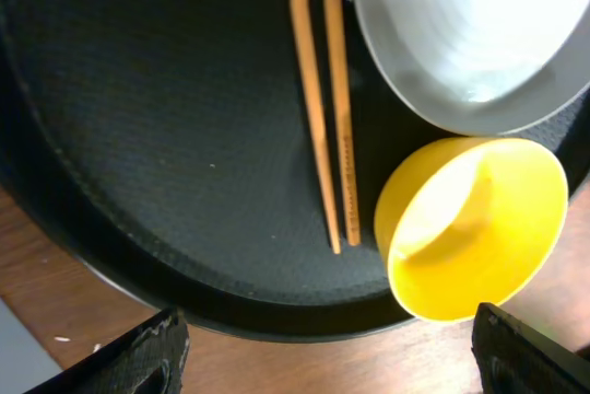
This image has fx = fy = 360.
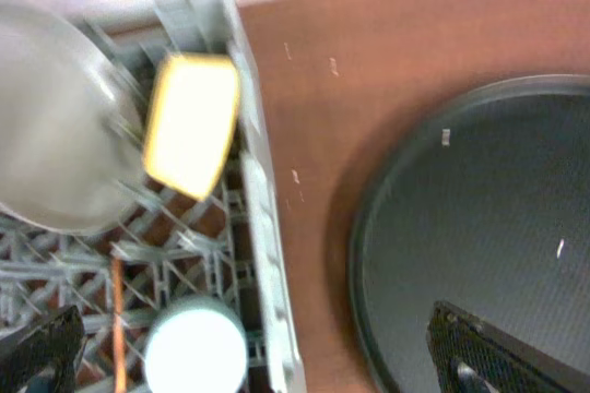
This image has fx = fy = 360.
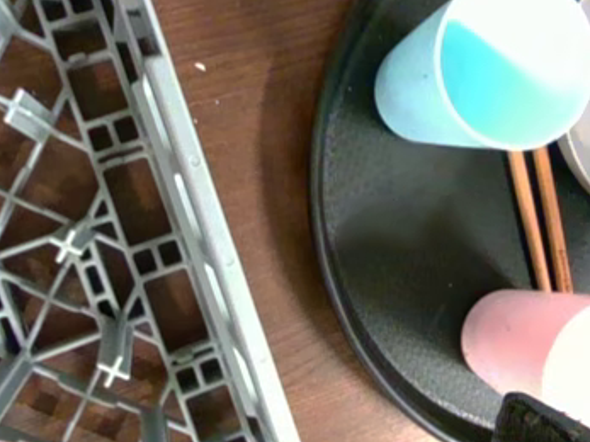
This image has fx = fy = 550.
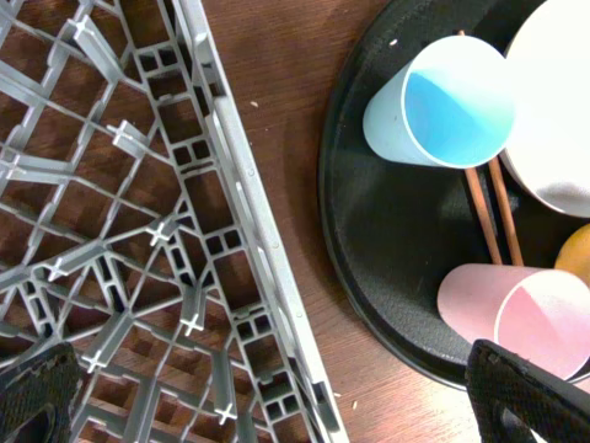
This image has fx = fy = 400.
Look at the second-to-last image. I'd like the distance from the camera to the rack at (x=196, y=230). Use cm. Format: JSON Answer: {"answer_cm": 22.6}
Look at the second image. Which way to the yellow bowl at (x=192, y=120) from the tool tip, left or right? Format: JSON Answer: {"answer": "left"}
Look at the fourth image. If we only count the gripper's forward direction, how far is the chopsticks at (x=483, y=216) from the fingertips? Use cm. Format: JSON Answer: {"answer_cm": 23.1}
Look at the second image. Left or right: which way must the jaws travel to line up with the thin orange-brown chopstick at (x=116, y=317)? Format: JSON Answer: {"answer": "left"}
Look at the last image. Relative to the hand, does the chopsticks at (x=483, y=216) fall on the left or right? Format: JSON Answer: {"answer": "right"}
